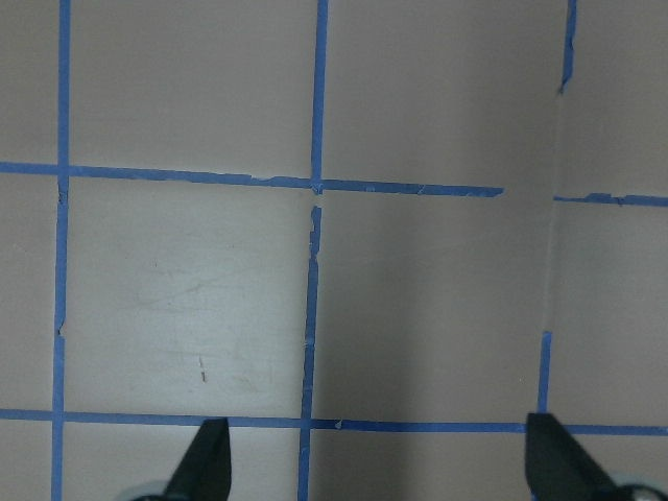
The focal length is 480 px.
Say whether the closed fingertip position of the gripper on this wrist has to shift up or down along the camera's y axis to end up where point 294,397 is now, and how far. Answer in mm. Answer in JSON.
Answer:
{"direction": "down", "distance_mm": 88}

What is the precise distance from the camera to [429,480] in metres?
0.498

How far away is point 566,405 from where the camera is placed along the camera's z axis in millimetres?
502

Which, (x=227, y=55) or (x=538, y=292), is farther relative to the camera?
(x=538, y=292)

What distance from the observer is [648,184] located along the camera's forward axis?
492 millimetres

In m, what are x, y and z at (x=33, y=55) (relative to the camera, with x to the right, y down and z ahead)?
(-0.284, -0.184, 0.451)

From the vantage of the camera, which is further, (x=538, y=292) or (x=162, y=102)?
(x=538, y=292)

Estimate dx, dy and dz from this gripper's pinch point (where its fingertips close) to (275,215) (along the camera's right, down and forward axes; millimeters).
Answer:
(-73, -94, 313)

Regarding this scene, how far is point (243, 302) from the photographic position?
18.77 inches

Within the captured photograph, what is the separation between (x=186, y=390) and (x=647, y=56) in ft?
1.867

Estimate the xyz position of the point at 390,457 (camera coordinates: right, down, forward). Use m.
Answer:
(0.055, 0.210, 0.494)

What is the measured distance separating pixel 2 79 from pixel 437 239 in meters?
0.441

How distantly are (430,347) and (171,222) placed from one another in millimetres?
284

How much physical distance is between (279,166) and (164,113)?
0.119 meters

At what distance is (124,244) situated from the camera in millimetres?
467

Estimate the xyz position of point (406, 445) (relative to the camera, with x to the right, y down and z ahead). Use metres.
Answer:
(0.071, 0.197, 0.494)

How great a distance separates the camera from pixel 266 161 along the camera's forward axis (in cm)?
46.9

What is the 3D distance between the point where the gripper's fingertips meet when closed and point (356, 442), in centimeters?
35.8

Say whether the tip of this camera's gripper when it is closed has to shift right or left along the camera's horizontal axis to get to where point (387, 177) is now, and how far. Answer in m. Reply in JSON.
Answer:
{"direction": "right", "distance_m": 0.038}

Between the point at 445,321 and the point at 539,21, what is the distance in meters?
0.311

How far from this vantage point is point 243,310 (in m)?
0.477

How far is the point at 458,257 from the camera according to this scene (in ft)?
1.593

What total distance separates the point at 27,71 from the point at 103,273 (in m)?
0.202

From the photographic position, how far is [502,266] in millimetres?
488
